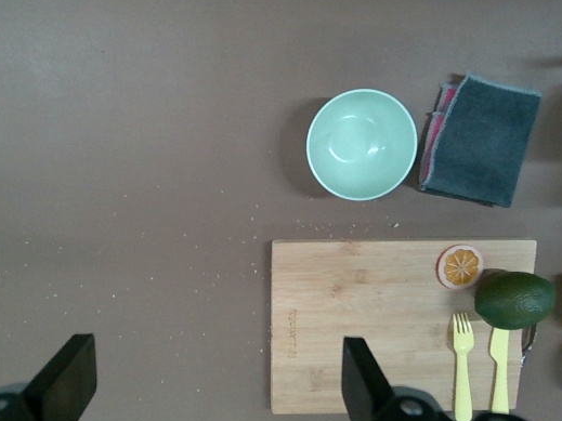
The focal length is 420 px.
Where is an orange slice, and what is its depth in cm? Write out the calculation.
Location: (460, 263)
Edges: (436, 266), (483, 266)
Size in pixels = 483 - 436 = 47 px
Physical size ≈ 5.8 cm
Depth = focal length × physical size / size in pixels = 420 × 5.8 / 47 = 51.8 cm
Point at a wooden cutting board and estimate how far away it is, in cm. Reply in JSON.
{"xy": [374, 290], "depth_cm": 52.1}
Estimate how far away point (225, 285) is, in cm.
53.2
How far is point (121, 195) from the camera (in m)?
0.509
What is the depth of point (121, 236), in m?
0.518
